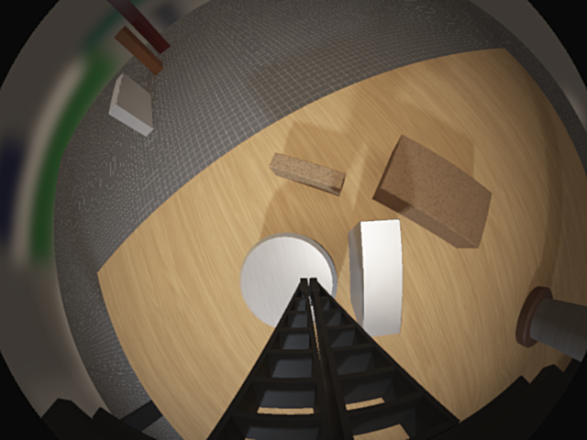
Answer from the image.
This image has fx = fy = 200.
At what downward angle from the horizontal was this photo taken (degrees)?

76°.

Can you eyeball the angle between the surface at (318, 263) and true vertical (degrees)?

90°.

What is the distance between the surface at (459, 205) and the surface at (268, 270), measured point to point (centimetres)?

17 cm.

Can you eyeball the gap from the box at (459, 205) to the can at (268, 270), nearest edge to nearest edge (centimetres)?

7 cm.

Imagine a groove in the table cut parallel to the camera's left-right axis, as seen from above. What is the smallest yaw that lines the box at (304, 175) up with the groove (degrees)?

22°.

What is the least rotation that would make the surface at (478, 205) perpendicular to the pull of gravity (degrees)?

0°.

